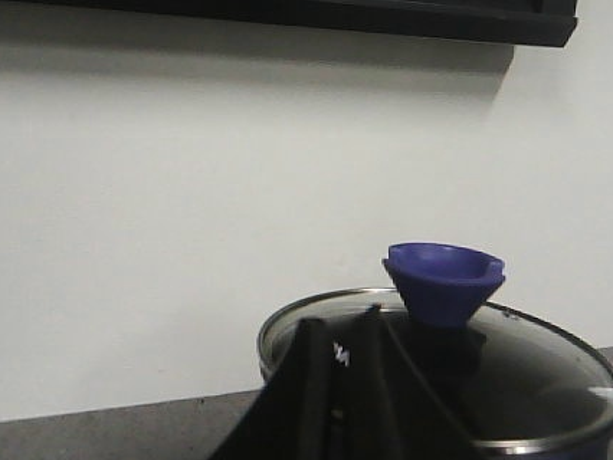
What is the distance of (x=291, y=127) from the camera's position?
0.562m

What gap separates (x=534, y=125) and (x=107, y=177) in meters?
0.378

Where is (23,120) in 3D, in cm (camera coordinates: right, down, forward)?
(-19.3, -7.6, 49.4)

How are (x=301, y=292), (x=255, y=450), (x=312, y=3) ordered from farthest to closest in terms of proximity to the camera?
1. (x=301, y=292)
2. (x=312, y=3)
3. (x=255, y=450)

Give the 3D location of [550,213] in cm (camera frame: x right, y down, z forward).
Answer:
(23.3, -1.6, 66.8)

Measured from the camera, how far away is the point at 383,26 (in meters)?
0.502

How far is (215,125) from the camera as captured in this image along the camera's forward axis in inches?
21.28

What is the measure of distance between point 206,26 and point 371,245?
228mm

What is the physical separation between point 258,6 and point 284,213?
0.177 meters

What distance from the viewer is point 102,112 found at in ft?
1.673

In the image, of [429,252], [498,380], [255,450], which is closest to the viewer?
[255,450]

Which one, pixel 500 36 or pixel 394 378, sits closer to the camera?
pixel 394 378

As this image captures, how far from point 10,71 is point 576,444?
413 mm

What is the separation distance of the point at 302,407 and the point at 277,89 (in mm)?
484

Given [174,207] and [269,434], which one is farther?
[174,207]

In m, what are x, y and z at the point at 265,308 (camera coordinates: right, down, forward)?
(-0.033, 0.064, 0.593)

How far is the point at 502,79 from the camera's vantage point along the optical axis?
61.7 cm

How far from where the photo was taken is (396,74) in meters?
0.582

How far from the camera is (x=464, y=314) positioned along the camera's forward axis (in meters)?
0.321

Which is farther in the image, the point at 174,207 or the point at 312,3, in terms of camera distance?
the point at 174,207

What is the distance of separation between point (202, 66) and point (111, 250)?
0.152m

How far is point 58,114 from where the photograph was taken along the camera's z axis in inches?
19.69

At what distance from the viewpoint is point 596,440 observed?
0.275 metres
